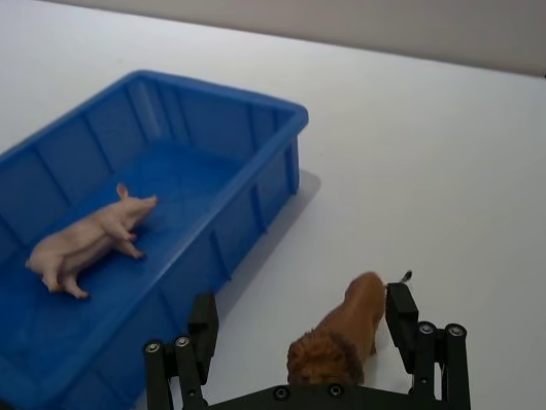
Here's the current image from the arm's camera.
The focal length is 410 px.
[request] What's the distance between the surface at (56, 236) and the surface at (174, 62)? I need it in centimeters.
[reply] 32.2 centimetres.
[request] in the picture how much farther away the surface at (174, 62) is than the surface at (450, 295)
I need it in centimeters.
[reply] 27.1 centimetres.
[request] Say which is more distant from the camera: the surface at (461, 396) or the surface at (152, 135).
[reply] The surface at (152, 135).
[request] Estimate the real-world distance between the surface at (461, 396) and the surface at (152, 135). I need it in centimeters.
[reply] 34.1 centimetres.
